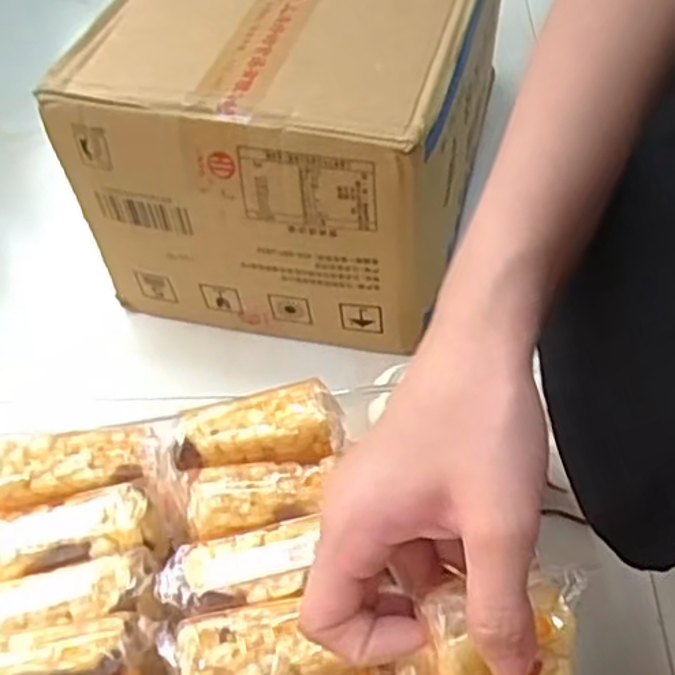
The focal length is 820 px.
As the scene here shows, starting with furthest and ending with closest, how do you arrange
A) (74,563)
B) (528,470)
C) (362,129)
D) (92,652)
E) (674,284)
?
(362,129)
(74,563)
(92,652)
(674,284)
(528,470)

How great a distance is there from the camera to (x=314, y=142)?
0.497 m

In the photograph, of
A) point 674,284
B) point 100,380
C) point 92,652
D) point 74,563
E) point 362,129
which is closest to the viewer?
point 674,284

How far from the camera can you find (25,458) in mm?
408

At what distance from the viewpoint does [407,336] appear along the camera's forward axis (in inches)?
24.29

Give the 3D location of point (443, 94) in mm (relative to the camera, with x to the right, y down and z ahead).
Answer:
(67, -154, 514)

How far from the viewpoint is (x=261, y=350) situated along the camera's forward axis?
2.150 ft

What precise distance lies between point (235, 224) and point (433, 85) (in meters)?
0.159

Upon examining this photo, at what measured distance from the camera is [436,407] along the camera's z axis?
0.253 meters

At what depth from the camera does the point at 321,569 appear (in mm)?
262

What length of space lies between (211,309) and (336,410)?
10.36 inches

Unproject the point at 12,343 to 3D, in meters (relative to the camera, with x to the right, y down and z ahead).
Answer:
(-0.258, 0.005, 0.679)

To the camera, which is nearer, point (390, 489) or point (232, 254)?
point (390, 489)

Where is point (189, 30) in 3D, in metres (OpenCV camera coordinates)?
(-0.103, -0.216, 0.585)

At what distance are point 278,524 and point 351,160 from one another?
0.750ft

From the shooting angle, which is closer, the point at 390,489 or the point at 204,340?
the point at 390,489

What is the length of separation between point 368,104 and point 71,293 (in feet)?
1.073

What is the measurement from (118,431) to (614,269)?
0.258 m

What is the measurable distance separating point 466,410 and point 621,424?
0.077 metres

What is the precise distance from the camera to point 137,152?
0.544 m

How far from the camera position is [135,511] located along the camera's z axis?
15.46 inches

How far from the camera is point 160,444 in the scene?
417mm

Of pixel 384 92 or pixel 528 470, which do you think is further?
pixel 384 92
